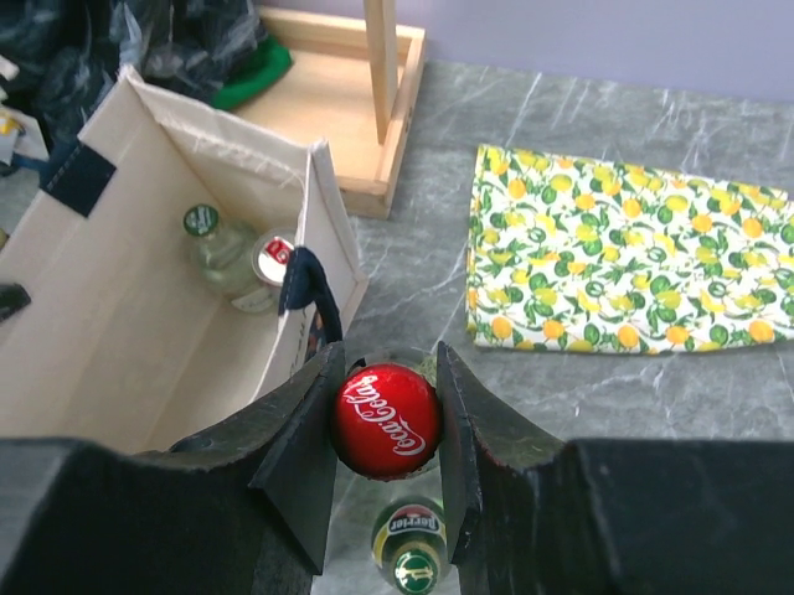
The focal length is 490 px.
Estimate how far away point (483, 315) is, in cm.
49.8
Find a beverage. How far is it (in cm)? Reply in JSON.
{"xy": [225, 244], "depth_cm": 39.1}
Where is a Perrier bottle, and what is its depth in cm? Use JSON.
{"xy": [410, 533], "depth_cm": 32.5}
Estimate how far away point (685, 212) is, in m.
0.55
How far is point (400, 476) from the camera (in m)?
0.11
